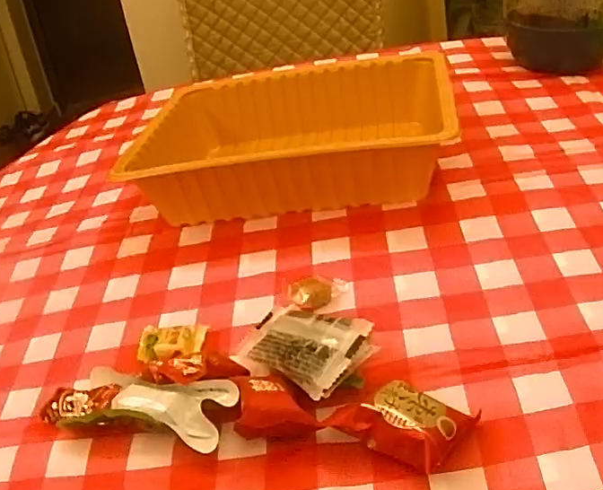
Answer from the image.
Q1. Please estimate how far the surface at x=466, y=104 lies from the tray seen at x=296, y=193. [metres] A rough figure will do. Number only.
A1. 0.24

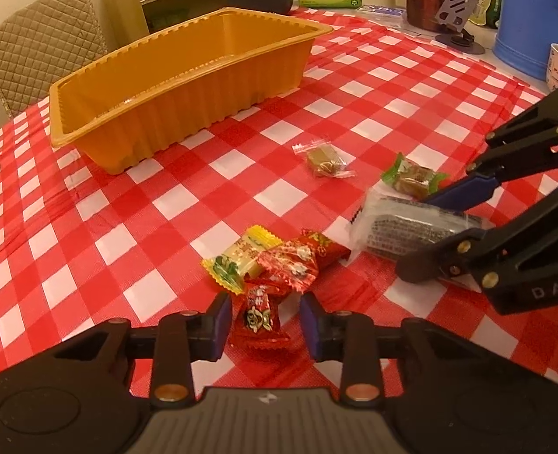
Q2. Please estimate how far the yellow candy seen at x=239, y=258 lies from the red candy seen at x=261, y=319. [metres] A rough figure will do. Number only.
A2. 0.04

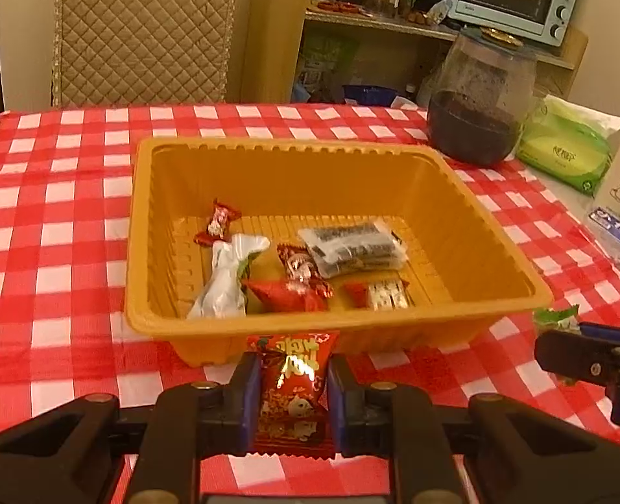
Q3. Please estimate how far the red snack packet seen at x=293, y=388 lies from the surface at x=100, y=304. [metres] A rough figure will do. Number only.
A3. 0.22

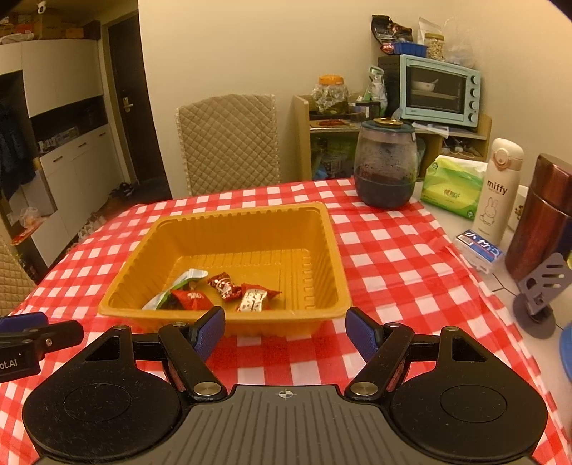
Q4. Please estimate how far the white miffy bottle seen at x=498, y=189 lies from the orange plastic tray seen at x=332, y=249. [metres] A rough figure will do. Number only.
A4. 0.31

